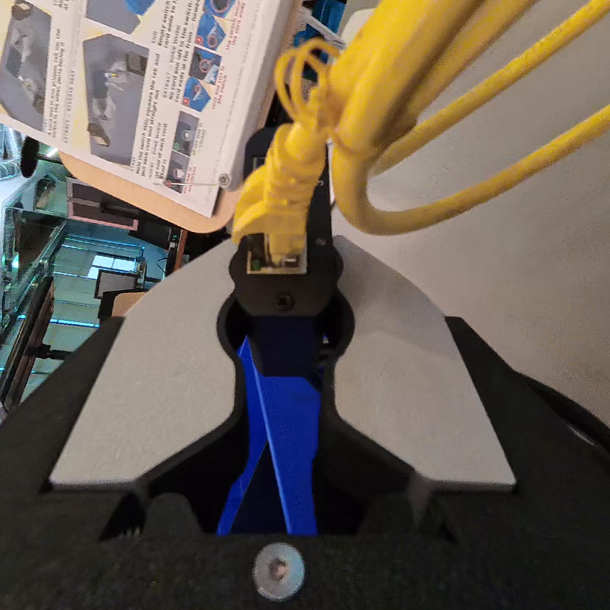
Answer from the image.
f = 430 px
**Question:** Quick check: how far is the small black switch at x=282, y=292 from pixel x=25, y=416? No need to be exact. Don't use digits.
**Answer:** Five centimetres.

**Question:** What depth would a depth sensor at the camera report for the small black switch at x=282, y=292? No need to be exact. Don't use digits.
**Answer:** Nine centimetres.

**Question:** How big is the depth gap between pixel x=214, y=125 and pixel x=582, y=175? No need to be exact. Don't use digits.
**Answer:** Nineteen centimetres.

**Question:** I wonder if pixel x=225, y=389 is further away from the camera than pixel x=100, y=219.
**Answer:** No.

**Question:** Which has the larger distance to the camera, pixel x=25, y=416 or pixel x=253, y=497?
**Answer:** Pixel x=253, y=497.

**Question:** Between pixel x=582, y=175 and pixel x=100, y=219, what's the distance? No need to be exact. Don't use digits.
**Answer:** Two hundred three centimetres.

